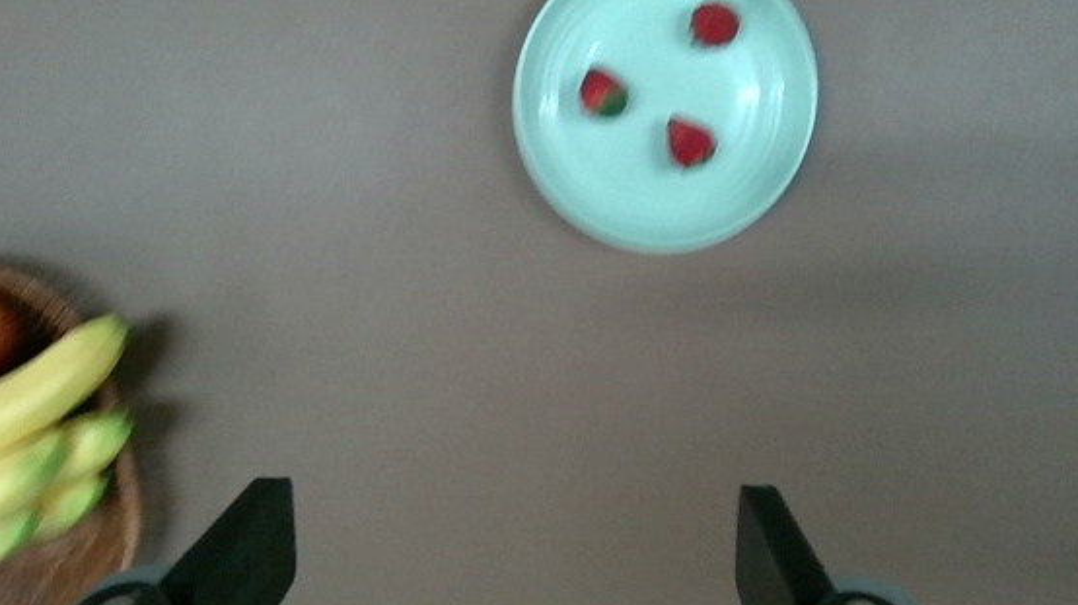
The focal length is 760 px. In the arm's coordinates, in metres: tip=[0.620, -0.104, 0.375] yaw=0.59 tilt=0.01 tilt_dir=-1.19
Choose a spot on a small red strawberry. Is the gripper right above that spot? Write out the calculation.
Small red strawberry: pixel (717, 24)
Where the gripper would land: (552, 277)
Offset right in the picture ≈ 0.110 m
Offset up in the picture ≈ 0.168 m
Picture right, in the arm's axes = (cos(yaw), sin(yaw)) = (cos(0.59), sin(0.59)) = (0.831, 0.556)
Picture up, in the arm's axes = (-sin(yaw), cos(yaw)) = (-0.556, 0.831)
Move = offset right * picture right + offset up * picture up = 0.110 * (0.831, 0.556) + 0.168 * (-0.556, 0.831) = (-0.002, 0.201) m
Goal = tip + move = (0.620, -0.104) + (-0.002, 0.201) = (0.618, 0.097) m
Distance to move = sqrt((-0.002)^2 + 0.201^2) = 0.201 m
Lined up (within 0.02 m)? 0.201 >= 0.02, so no
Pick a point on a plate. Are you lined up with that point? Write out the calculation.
Plate: pixel (608, 174)
Where the gripper would land: (552, 277)
Offset right in the picture ≈ 0.040 m
Offset up in the picture ≈ 0.072 m
Picture right, in the arm's axes = (cos(yaw), sin(yaw)) = (cos(0.59), sin(0.59)) = (0.831, 0.556)
Picture up, in the arm's axes = (-sin(yaw), cos(yaw)) = (-0.556, 0.831)
Move = offset right * picture right + offset up * picture up = 0.040 * (0.831, 0.556) + 0.072 * (-0.556, 0.831) = (-0.007, 0.082) m
Goal = tip + move = (0.620, -0.104) + (-0.007, 0.082) = (0.613, -0.022) m
Distance to move = sqrt((-0.007)^2 + 0.082^2) = 0.082 m
Lined up (within 0.02 m)? 0.082 >= 0.02, so no
